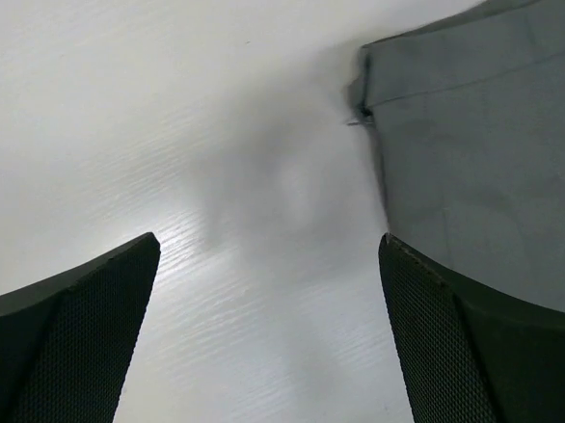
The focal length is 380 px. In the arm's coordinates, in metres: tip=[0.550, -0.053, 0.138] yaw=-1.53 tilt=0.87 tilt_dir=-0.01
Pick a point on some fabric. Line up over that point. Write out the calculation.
Fabric: at (475, 98)
Where the gripper would land: (264, 216)
Error right in the picture ~ 0.152 m
Error up in the picture ~ 0.086 m
Picture right, in the arm's axes = (cos(yaw), sin(yaw)) = (cos(-1.53), sin(-1.53)) = (0.041, -0.999)
Picture up, in the arm's axes = (-sin(yaw), cos(yaw)) = (0.999, 0.041)
Move = error right * picture right + error up * picture up = 0.152 * (0.041, -0.999) + 0.086 * (0.999, 0.041) = (0.092, -0.148) m
Target = tip + move = (0.550, -0.053) + (0.092, -0.148) = (0.642, -0.201) m
Length of the move = sqrt(0.092**2 + (-0.148)**2) = 0.174 m
Lined up before moving (within 0.02 m)? 0.174 >= 0.02, so no
